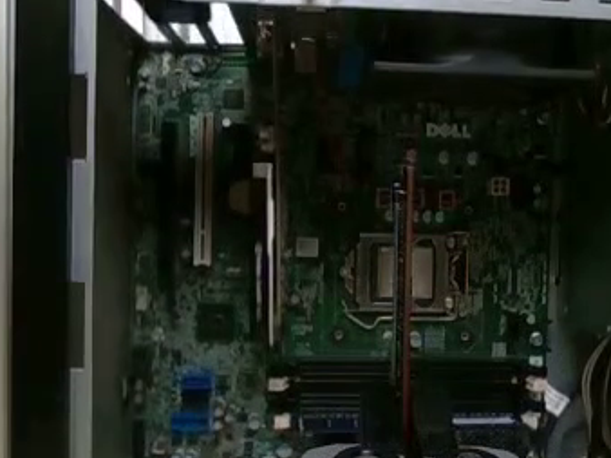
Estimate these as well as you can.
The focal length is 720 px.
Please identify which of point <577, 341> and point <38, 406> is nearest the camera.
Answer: I'd say point <38, 406>.
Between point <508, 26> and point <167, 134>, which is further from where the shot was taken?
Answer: Point <167, 134> is the farther one.
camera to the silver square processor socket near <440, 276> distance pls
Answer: 41.5 cm, roughly.
